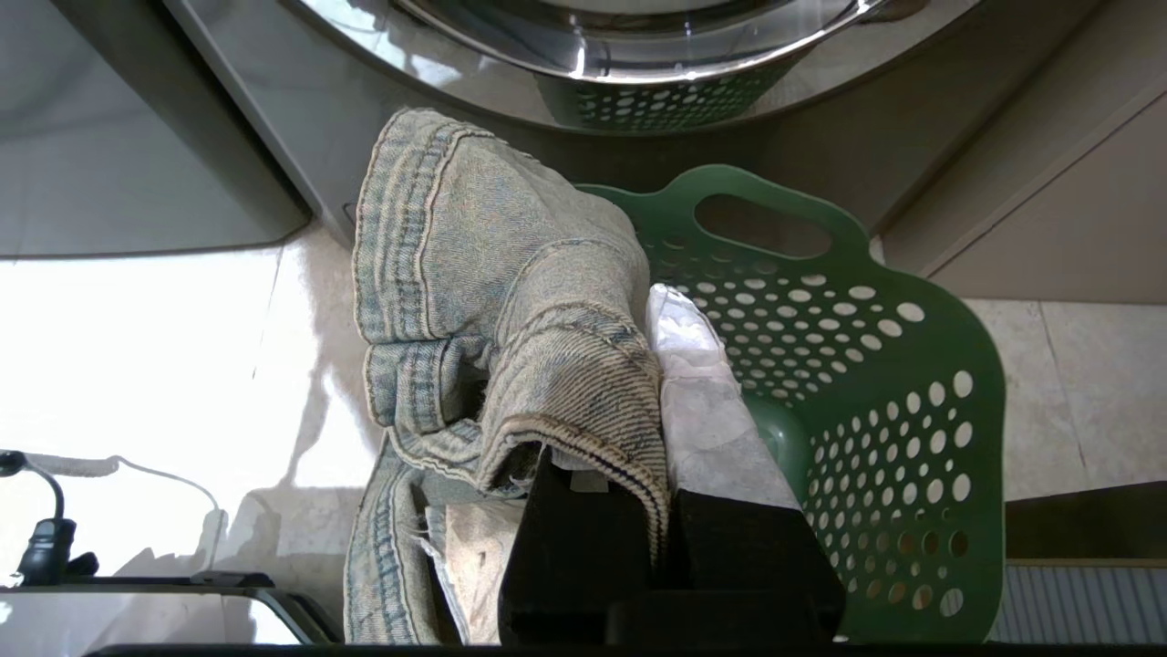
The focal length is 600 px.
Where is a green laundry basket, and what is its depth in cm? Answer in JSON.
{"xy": [874, 382], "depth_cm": 53.2}
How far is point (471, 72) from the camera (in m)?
0.425
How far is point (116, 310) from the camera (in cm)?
72.5
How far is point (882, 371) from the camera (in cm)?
51.7
